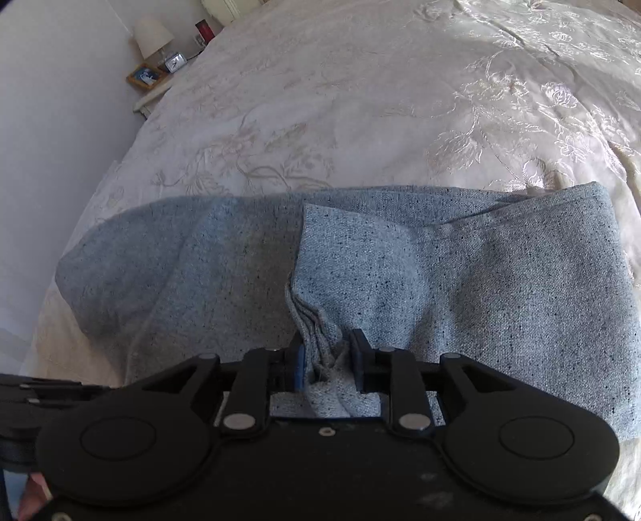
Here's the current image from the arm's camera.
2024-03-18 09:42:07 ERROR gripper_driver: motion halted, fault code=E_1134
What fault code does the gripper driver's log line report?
E_1134
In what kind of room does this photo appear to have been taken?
A bedroom
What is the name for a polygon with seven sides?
A heptagon
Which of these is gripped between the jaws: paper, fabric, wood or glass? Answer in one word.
Fabric
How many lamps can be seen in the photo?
Just one
depth of the small clock located at (176, 62)
115.9 cm
depth of the point at (420, 124)
26.2 cm
